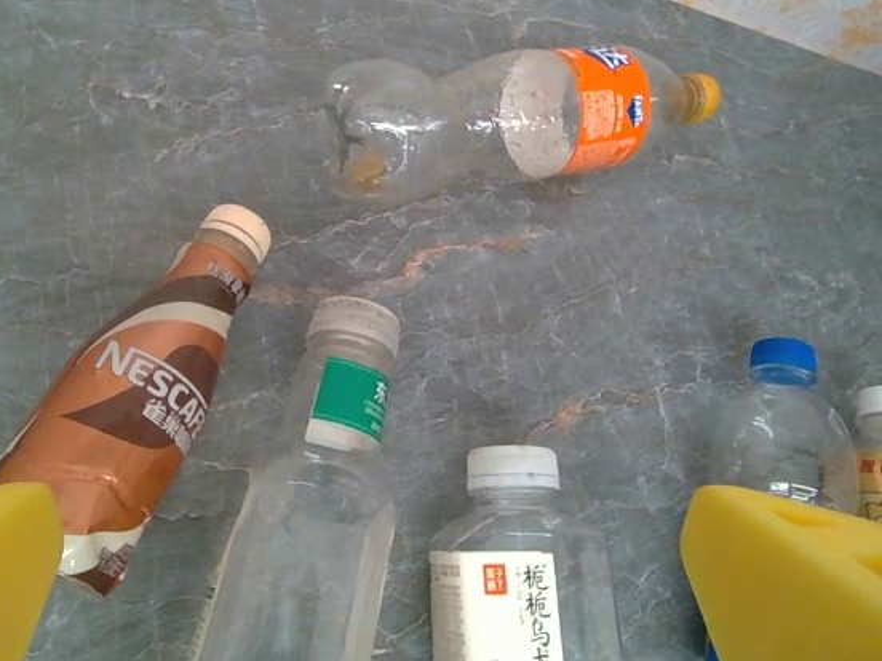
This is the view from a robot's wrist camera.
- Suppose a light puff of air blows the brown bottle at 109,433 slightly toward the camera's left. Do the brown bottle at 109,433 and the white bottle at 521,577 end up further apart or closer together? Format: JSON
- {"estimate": "further apart"}
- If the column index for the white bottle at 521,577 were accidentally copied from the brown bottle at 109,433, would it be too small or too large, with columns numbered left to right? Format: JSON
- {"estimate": "too small"}
